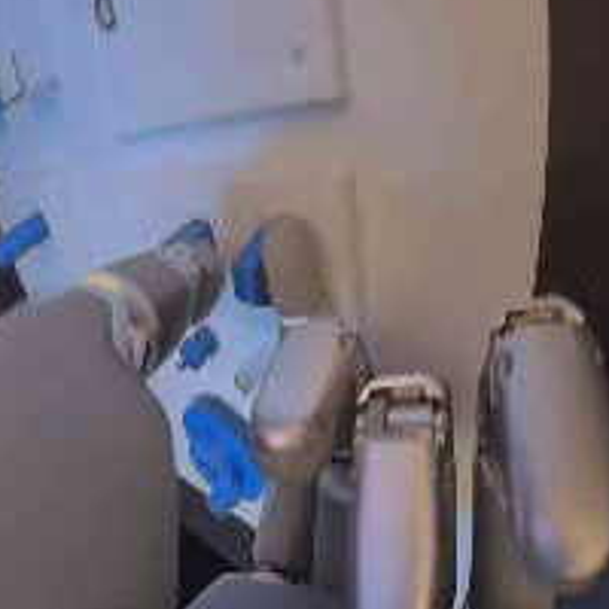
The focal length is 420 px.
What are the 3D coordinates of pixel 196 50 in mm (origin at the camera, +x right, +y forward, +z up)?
(-31, 116, 64)

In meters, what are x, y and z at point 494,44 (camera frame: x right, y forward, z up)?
(0.044, 0.083, 0.047)

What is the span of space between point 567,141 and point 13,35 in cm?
21.7

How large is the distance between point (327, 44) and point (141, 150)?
0.312ft

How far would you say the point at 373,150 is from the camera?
0.110 m

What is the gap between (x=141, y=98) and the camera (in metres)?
0.138

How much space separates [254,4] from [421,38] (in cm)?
4.4

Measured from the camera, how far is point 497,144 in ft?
0.304

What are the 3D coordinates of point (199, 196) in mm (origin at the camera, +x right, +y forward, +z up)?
(-39, 149, 33)

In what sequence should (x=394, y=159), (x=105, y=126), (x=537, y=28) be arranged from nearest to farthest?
(x=537, y=28), (x=394, y=159), (x=105, y=126)

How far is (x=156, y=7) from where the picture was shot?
116 millimetres

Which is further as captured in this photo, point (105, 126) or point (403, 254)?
point (105, 126)

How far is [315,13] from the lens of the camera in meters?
0.095

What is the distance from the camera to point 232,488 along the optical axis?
0.225 meters

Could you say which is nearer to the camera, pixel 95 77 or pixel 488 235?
pixel 488 235

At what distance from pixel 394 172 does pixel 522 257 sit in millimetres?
38

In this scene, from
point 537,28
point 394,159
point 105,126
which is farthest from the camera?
point 105,126

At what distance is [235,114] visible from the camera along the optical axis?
12.0 centimetres

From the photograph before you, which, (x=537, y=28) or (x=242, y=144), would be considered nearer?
(x=537, y=28)

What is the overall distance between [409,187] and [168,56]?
8.3 centimetres

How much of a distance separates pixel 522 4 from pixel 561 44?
1.1cm

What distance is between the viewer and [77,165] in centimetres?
19.0

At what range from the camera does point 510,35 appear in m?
0.081
